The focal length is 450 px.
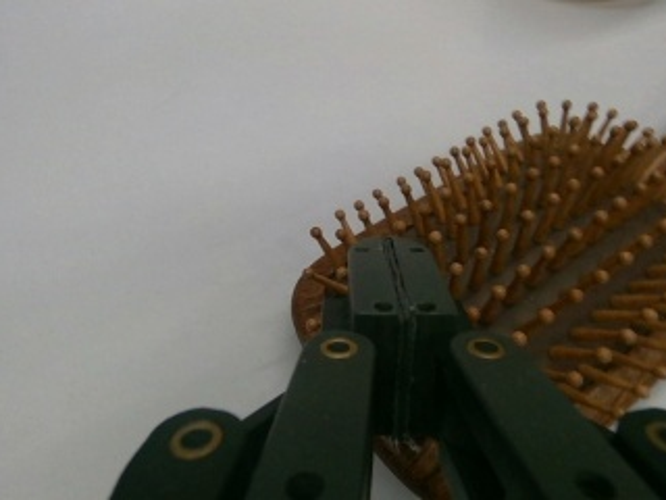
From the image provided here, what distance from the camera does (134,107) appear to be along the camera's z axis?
0.670 feet

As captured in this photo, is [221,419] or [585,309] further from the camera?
[585,309]

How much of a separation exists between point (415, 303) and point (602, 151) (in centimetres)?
11.5

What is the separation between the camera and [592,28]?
229 millimetres

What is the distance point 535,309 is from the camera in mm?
119

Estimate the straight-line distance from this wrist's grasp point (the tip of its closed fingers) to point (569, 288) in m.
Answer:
0.054

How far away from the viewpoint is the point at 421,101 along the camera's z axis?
201 millimetres

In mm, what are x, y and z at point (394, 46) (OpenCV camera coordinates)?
(31, -101, 224)

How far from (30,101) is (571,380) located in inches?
9.52

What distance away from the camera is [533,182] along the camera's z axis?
0.480 feet

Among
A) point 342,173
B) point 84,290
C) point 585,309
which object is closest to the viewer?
point 585,309

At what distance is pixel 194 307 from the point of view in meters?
0.146

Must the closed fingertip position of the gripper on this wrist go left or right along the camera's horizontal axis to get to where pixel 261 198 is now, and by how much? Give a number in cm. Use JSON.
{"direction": "left", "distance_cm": 3.9}

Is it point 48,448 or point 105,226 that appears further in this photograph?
point 105,226

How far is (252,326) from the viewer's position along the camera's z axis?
0.142 metres

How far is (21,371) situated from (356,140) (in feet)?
0.464

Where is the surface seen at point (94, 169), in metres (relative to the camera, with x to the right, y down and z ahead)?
(-0.096, -0.032, 0.182)

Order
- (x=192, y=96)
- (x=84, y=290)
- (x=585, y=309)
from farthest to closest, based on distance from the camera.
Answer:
(x=192, y=96)
(x=84, y=290)
(x=585, y=309)

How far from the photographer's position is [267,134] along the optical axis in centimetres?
19.2

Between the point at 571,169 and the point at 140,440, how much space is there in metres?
0.157

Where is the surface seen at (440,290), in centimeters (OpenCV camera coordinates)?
(2.1, 0.8, 8.6)

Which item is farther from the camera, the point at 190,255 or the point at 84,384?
the point at 190,255

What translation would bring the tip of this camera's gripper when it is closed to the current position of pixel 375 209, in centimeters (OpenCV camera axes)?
(0.4, -2.2, 5.3)

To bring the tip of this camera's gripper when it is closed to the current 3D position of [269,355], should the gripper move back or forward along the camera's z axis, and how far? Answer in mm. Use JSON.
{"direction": "forward", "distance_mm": 23}

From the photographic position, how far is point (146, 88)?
212mm

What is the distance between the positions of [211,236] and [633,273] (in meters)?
0.134

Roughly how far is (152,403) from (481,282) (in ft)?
0.330
